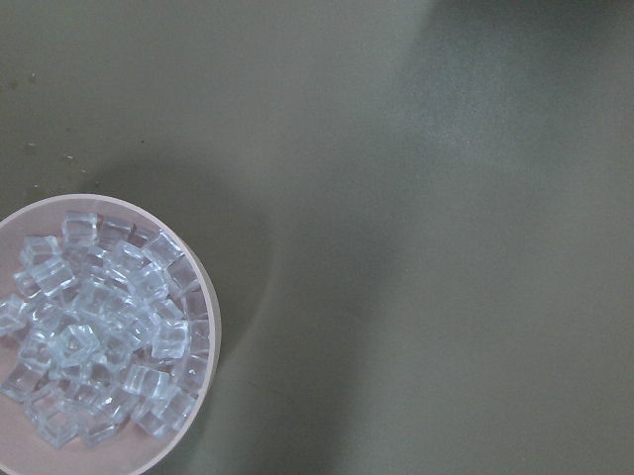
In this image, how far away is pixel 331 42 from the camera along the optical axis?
40.8cm

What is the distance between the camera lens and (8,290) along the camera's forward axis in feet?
1.171

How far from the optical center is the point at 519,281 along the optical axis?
0.372 metres

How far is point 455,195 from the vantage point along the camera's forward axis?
0.384 meters

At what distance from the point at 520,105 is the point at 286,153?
0.202 meters

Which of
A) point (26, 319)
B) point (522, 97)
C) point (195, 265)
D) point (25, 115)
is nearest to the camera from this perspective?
point (195, 265)

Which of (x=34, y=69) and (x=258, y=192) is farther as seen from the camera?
(x=34, y=69)

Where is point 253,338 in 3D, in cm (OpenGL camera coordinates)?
(-5.6, -8.8, -39.2)

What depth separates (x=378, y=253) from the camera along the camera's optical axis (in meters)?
0.386

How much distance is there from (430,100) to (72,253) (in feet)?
1.038

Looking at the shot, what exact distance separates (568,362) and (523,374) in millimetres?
36

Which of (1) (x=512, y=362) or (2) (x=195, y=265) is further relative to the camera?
(1) (x=512, y=362)

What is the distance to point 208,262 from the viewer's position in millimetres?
402

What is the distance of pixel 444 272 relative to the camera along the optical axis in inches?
14.92

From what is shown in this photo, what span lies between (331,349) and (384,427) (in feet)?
0.248

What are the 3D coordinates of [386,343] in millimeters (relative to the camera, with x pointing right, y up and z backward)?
(57, -89, -379)

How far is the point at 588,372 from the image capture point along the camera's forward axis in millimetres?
360

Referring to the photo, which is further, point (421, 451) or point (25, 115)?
point (25, 115)

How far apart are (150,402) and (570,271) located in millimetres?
342

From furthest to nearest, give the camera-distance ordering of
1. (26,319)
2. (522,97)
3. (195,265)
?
1. (522,97)
2. (26,319)
3. (195,265)

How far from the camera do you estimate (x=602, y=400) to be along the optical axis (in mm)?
357

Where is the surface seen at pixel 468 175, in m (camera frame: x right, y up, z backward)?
(0.126, 0.051, -0.384)

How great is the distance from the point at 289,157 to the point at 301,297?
122 mm
